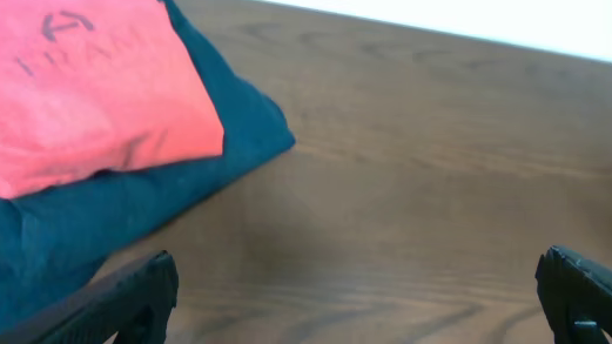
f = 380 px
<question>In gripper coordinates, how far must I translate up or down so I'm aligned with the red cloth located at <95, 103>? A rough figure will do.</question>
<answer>down: 4 centimetres</answer>
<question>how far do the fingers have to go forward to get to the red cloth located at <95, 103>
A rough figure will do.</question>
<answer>around 20 centimetres</answer>
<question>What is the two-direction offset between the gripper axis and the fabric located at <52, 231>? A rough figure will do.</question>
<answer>left: 22 centimetres and down: 11 centimetres</answer>
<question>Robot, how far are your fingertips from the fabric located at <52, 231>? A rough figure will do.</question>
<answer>around 29 centimetres</answer>
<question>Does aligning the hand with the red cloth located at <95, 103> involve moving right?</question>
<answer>no</answer>
